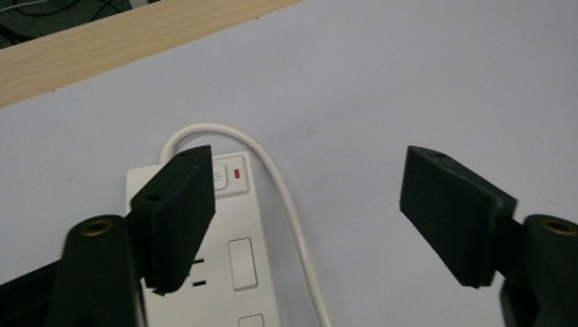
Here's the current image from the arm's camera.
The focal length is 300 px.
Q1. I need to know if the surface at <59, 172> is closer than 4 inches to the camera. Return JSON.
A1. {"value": false}

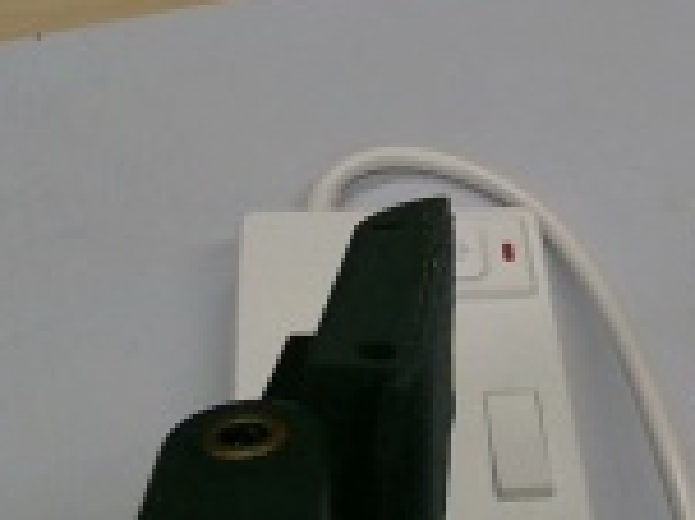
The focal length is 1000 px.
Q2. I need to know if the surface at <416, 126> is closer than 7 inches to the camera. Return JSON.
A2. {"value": false}

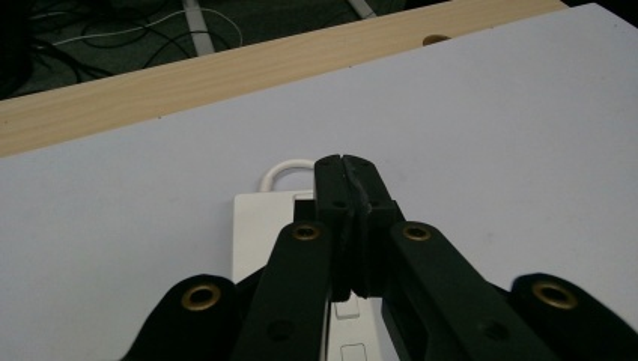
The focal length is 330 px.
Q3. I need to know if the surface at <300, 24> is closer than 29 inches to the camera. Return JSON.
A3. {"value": false}

